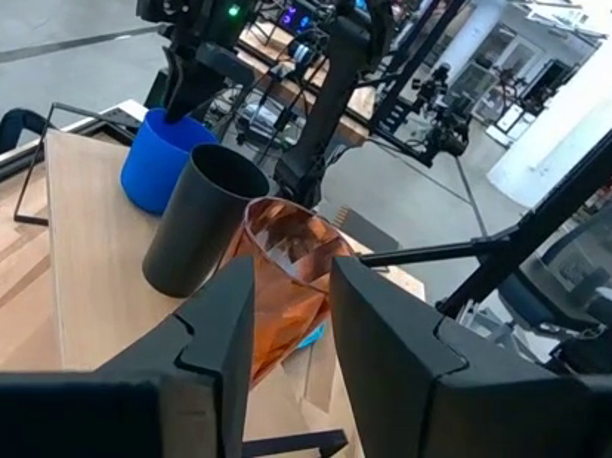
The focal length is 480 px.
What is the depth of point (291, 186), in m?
0.87
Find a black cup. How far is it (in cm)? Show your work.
Position in the image: (198, 244)
Endpoints: (149, 282), (241, 155)
Size in the image = √((241 − 149)² + (282 − 155)²) = 157 px
Actual size ≈ 14.3 cm
Depth = focal length × actual size ÷ size in the image = 480 × 14.3 ÷ 157 = 43.7 cm
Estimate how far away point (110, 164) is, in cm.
56.1
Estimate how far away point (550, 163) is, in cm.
472.7
